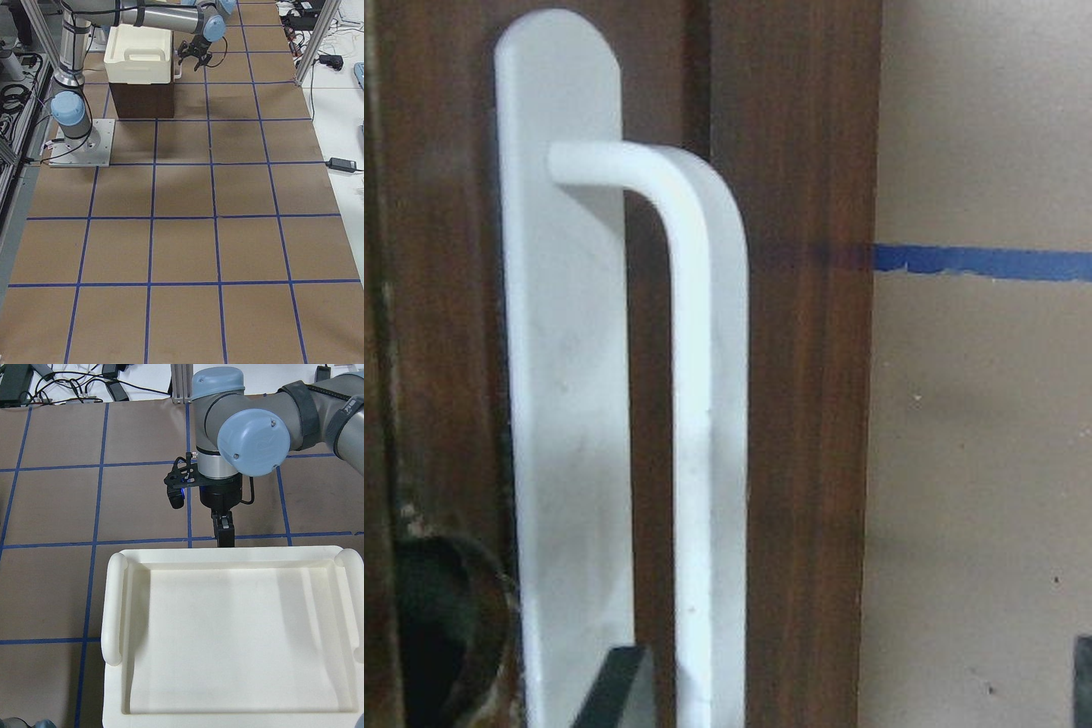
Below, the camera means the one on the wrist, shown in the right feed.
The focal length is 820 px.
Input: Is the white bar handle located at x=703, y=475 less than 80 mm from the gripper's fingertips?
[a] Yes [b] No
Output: [a] Yes
